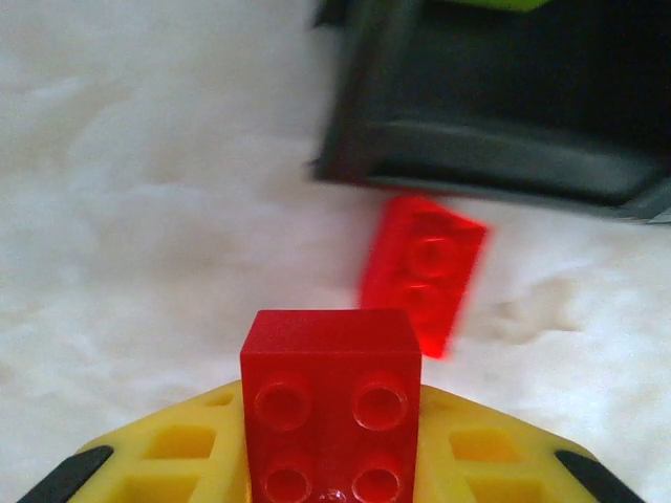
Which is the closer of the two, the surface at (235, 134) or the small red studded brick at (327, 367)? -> It looks like the small red studded brick at (327, 367) is nearer.
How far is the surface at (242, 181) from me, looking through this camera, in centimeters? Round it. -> Roughly 14 centimeters.
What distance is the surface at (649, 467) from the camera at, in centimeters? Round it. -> Roughly 20 centimeters from the viewpoint.
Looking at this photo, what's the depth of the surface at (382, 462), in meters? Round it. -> I'd say 0.07 meters.
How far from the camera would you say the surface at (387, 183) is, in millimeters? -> Depth: 117 millimeters.
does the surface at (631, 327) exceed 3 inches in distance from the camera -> yes
